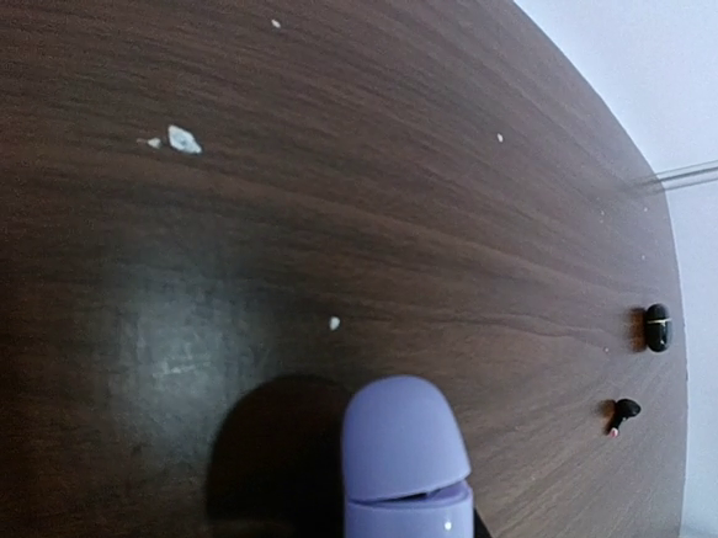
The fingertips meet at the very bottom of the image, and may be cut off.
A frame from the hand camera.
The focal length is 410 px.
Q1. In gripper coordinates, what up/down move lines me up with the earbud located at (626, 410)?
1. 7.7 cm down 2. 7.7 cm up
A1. 1

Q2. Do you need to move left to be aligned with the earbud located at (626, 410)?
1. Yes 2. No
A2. 2

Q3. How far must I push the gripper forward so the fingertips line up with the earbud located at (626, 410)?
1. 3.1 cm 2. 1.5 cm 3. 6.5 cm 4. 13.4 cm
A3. 4

